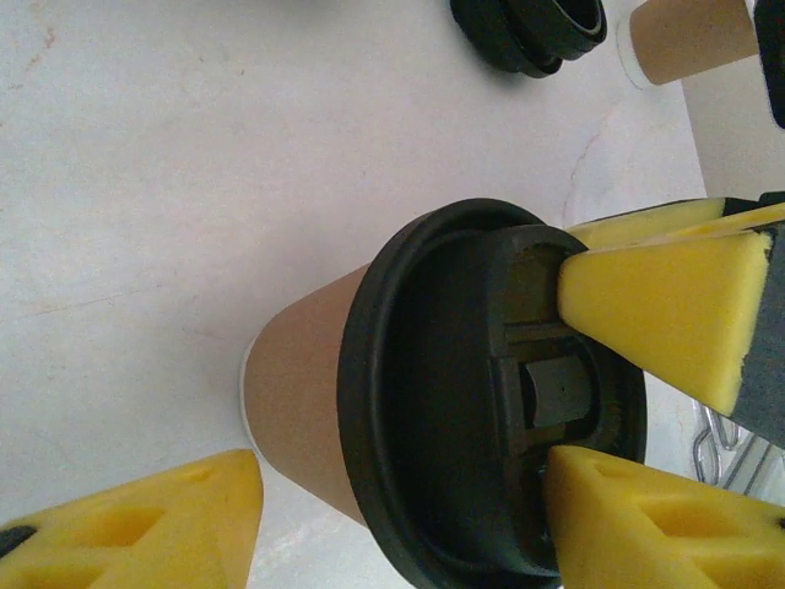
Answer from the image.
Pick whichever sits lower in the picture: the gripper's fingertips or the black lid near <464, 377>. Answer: the gripper's fingertips
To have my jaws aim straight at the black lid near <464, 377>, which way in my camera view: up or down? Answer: up
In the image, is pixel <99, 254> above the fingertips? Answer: yes
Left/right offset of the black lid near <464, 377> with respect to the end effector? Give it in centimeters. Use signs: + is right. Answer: 1.1
